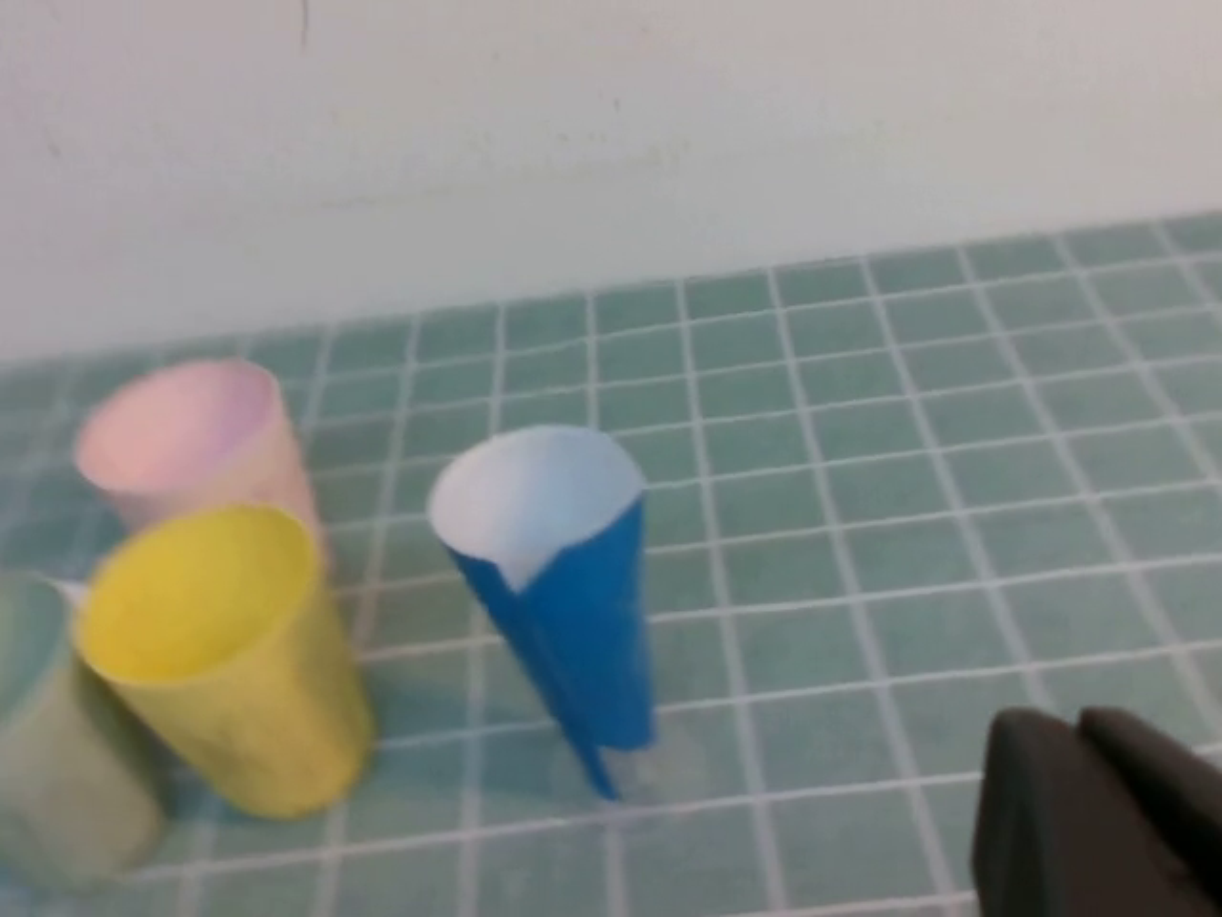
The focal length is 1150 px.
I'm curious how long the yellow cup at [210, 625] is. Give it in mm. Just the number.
97
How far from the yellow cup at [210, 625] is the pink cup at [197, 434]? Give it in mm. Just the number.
99
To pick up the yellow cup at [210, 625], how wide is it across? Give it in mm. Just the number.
63
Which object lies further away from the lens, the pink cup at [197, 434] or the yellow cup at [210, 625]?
pink cup
